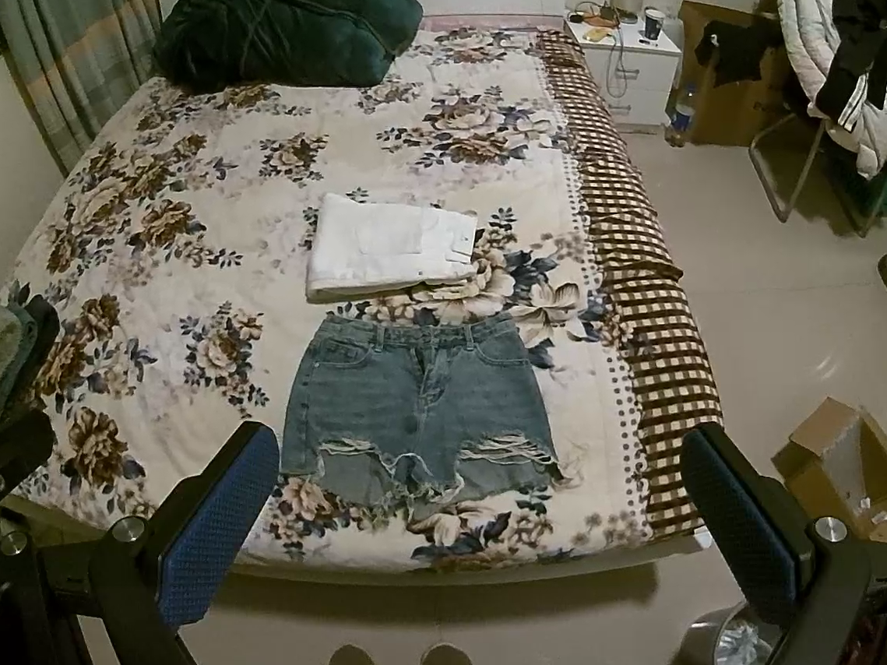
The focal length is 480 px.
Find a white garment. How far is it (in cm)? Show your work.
Location: (367, 248)
Endpoints: (312, 245), (471, 248)
Apparent size = √((471 − 312)² + (248 − 245)²) = 159 px
Actual size ≈ 32.2 cm
Distance = focal length × actual size ÷ apparent size = 480 × 32.2 ÷ 159 = 97.2 cm
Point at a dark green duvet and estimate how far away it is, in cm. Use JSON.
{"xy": [298, 16], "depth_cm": 132.0}
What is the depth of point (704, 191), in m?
1.880
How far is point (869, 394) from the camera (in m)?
1.287
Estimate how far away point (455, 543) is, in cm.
66.1
